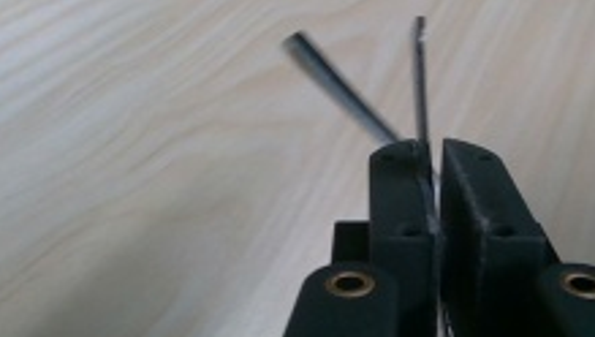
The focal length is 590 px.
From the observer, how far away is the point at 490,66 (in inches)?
10.25

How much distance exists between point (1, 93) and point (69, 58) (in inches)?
0.81

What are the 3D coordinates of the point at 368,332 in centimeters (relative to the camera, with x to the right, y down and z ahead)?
(0.8, 1.7, 6.2)

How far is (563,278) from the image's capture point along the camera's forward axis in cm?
6.9

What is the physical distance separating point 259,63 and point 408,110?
2.39 inches

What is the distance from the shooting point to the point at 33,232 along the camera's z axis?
14.7 centimetres

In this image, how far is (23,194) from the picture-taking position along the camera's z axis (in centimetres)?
15.0

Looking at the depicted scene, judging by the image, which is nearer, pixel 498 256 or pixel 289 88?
pixel 498 256

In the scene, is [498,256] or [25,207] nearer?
[498,256]

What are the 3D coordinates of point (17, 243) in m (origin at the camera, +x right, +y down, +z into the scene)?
(-0.063, 0.017, 0.144)

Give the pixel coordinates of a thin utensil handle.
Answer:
(422,80)

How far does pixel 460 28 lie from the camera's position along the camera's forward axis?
0.263 meters

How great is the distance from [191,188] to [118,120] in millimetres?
27

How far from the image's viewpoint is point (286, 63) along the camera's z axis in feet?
0.675

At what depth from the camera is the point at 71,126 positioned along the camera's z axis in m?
0.163

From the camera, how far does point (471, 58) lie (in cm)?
25.7

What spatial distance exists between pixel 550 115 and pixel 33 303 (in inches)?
8.75

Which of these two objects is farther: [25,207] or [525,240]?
[25,207]
